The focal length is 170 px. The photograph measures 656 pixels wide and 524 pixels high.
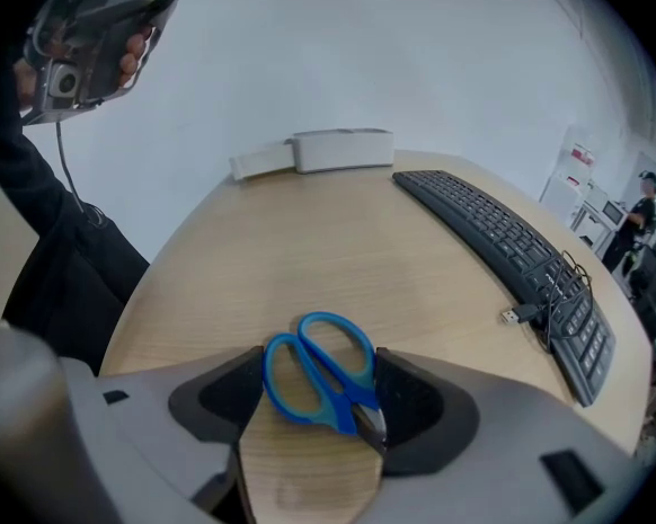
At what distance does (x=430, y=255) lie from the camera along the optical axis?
163mm

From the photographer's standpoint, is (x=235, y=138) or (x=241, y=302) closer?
(x=241, y=302)

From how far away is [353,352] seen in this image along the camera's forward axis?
0.114 meters

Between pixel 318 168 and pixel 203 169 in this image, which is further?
pixel 203 169

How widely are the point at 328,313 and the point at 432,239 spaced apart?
0.489ft

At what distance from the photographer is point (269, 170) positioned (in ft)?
1.205

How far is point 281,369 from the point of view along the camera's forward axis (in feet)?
0.302

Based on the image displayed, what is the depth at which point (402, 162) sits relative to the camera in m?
0.431

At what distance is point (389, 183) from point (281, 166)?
0.817ft

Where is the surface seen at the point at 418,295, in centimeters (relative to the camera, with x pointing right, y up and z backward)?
(7.5, -2.7, -13.0)

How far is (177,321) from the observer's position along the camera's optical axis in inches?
4.69

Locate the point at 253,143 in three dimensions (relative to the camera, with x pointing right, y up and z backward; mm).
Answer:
(-272, 440, -523)

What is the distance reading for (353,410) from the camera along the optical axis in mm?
72

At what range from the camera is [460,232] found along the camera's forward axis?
7.25 inches

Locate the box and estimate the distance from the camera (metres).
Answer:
[344, 148], 0.351 metres

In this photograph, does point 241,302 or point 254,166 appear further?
point 254,166

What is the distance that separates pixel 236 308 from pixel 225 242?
0.363ft

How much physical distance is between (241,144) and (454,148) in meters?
0.901
